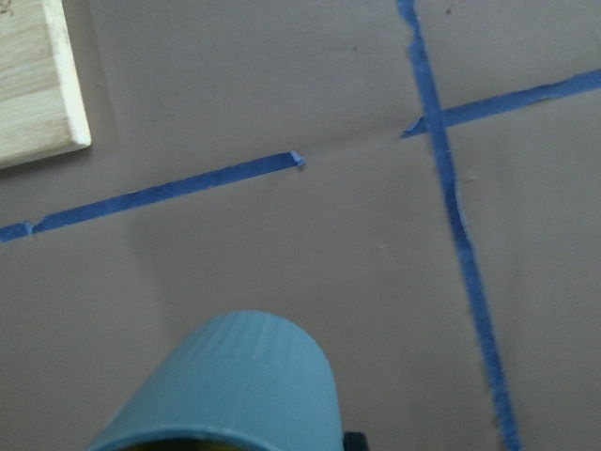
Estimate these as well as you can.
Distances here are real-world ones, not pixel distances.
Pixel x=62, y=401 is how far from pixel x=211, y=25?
0.267m
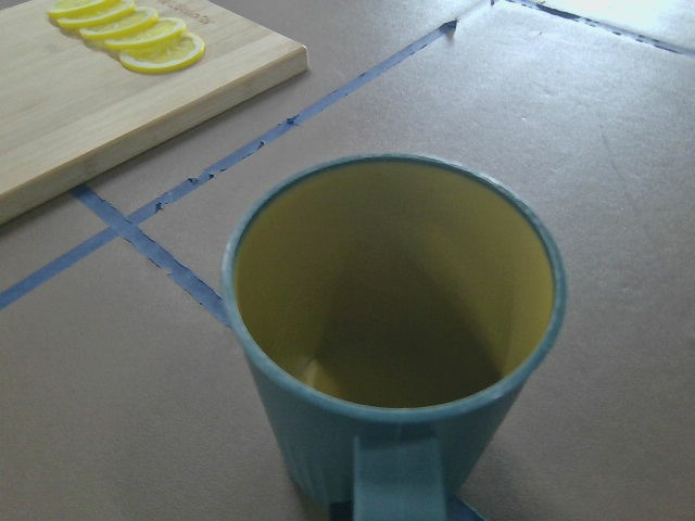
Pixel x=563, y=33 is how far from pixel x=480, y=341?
0.345m
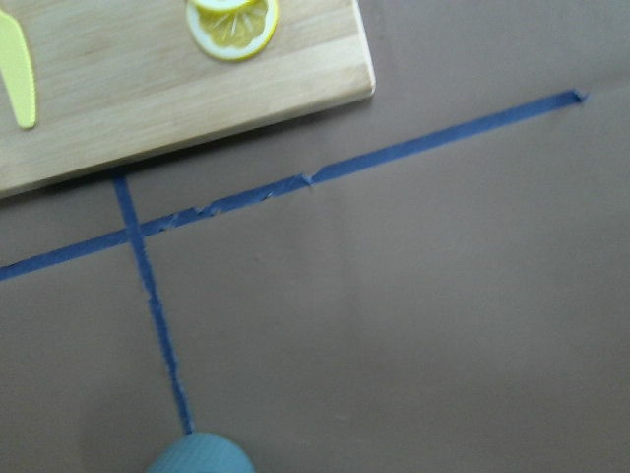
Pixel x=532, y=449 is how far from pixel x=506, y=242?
0.142m
